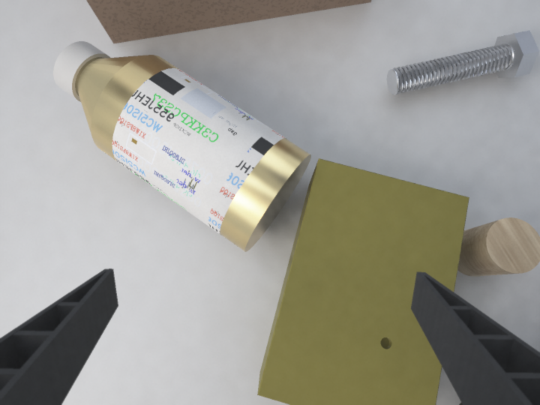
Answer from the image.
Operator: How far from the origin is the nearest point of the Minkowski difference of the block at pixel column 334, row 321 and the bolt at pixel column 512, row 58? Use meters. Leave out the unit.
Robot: 0.065
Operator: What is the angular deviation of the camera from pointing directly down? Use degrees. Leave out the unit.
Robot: 13
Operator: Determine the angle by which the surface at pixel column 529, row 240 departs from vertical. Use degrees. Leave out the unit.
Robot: 90
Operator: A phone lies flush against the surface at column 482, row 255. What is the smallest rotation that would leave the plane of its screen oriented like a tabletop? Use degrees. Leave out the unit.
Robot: 90
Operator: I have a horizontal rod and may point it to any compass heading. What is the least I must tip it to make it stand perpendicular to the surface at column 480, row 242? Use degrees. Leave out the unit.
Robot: 0
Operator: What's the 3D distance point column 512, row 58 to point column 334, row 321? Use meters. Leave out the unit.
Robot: 0.191
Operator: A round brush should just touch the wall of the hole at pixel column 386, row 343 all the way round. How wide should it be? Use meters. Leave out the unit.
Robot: 0.005
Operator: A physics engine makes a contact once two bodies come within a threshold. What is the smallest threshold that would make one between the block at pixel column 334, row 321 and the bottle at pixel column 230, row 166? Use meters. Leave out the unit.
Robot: 0.005
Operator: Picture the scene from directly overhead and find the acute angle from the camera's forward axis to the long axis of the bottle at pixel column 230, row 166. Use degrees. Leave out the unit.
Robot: 56
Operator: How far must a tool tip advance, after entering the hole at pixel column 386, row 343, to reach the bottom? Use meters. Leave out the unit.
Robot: 0.003
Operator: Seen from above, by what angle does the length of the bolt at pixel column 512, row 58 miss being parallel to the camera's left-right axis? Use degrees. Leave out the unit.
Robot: 14
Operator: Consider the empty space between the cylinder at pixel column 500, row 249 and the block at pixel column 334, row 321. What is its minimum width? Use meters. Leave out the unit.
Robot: 0.014
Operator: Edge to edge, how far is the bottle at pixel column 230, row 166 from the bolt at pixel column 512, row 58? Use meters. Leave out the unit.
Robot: 0.073
